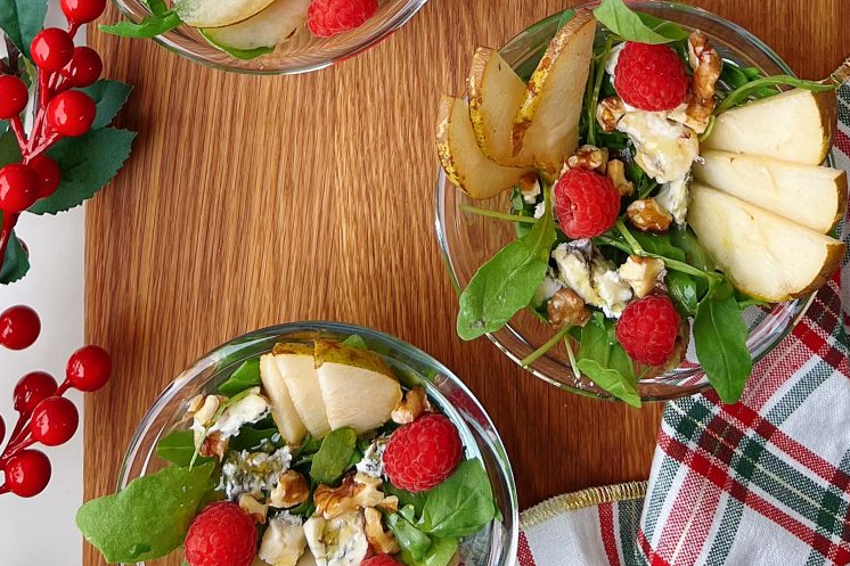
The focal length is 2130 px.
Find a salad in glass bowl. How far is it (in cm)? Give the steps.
Location: (638, 198)
Endpoints: (441, 160), (841, 245)
Size in pixels = √((841 - 441)² + (245 - 160)²) = 409 px
Real size ≈ 12.0 cm
Distance = focal length × real size / size in pixels = 2130 × 12.0 / 409 = 62.5 cm
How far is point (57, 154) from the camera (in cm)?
65.5
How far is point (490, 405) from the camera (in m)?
0.662
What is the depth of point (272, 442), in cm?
63.3
